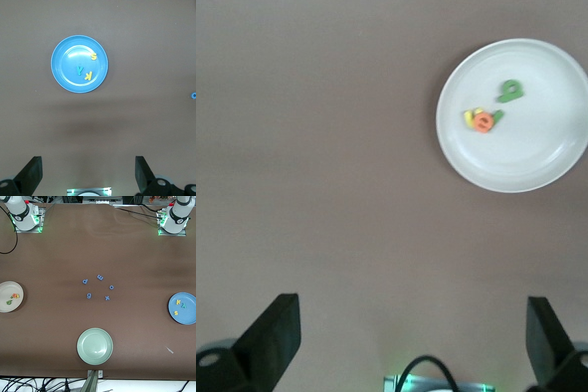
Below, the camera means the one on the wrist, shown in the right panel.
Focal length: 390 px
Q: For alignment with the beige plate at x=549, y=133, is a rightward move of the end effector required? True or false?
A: True
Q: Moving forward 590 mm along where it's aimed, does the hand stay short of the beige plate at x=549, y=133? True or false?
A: False
